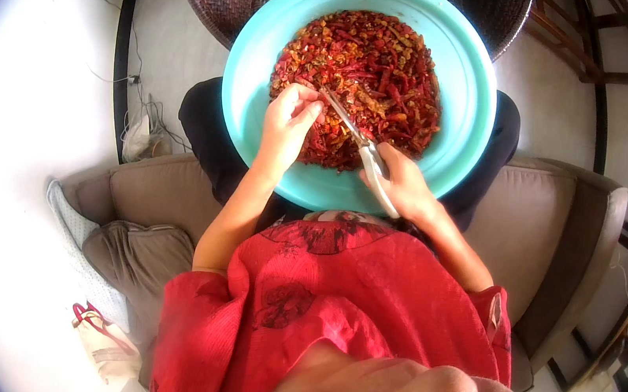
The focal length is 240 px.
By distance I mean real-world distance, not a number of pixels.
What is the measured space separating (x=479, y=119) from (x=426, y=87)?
0.117 m

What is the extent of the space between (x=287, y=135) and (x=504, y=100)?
1.241 ft

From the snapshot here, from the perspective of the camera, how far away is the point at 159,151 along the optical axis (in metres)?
0.830

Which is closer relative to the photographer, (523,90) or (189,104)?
(189,104)

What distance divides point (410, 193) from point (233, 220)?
0.250 meters

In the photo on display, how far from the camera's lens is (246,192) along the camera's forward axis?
31.7 centimetres

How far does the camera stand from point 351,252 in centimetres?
29.0

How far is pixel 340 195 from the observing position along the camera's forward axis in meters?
0.418

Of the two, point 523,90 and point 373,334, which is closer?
point 373,334

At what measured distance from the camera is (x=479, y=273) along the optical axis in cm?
31.8

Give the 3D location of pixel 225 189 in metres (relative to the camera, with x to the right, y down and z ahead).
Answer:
(-0.161, -0.011, 0.420)

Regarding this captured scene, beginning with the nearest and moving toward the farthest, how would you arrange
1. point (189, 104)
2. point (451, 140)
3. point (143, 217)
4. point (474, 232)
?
1. point (451, 140)
2. point (189, 104)
3. point (474, 232)
4. point (143, 217)

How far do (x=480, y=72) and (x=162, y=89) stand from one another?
1.118m

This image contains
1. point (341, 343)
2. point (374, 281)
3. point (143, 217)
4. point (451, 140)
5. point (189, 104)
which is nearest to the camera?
point (341, 343)

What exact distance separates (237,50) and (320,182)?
258 millimetres

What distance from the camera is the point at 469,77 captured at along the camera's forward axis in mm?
246

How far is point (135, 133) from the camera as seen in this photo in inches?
31.59

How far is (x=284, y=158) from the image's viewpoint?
303 millimetres

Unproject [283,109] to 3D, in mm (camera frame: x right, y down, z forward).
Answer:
(-39, -110, 292)

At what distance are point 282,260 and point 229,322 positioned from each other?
0.105m

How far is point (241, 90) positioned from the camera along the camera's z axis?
0.913ft

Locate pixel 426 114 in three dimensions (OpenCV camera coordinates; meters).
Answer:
(0.192, -0.139, 0.365)
